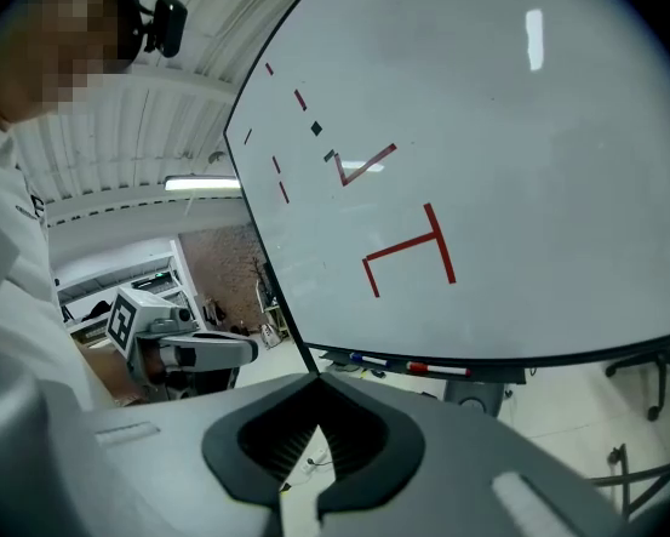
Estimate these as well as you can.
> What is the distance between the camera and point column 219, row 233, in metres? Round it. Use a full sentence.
From the look of it, point column 219, row 233 is 4.00 metres from the camera.
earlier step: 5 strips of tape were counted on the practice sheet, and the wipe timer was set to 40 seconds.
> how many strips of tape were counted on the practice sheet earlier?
5 strips
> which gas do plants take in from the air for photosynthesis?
carbon dioxide
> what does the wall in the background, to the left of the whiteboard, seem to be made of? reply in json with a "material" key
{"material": "brick"}
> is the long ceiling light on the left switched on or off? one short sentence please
the ceiling light is switched on.
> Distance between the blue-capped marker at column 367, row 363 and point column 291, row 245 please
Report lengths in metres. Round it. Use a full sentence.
Measured in 3D, the distance from the blue-capped marker at column 367, row 363 to point column 291, row 245 is 0.36 metres.
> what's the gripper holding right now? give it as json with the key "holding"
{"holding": null}
